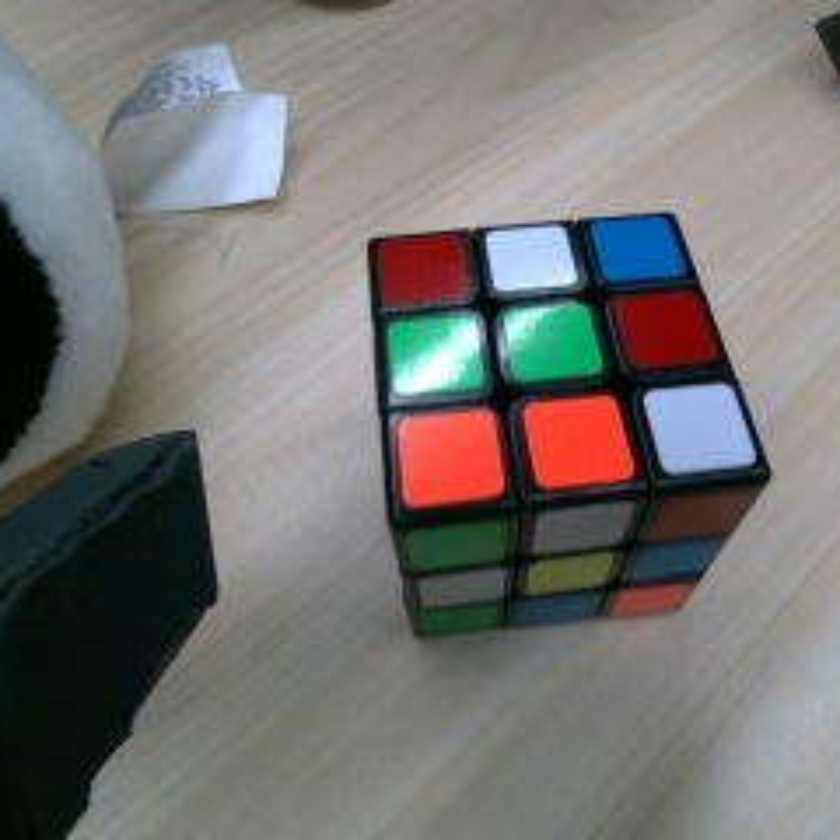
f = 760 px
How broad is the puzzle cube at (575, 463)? 5.4 cm or so.
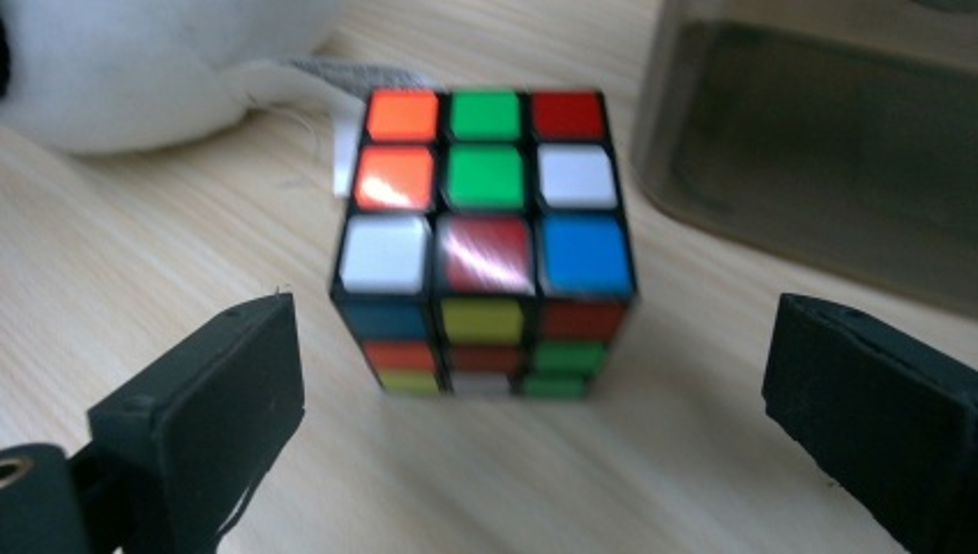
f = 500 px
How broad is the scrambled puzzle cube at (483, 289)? 5.5 cm or so.
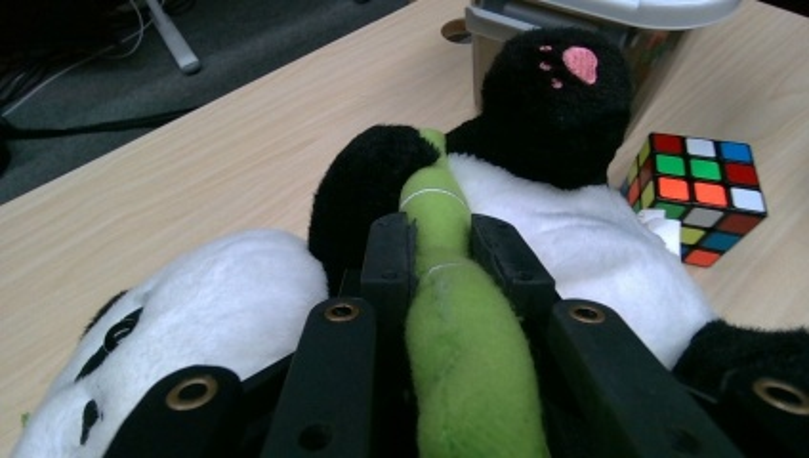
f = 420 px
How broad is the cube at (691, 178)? 7.5 cm or so.
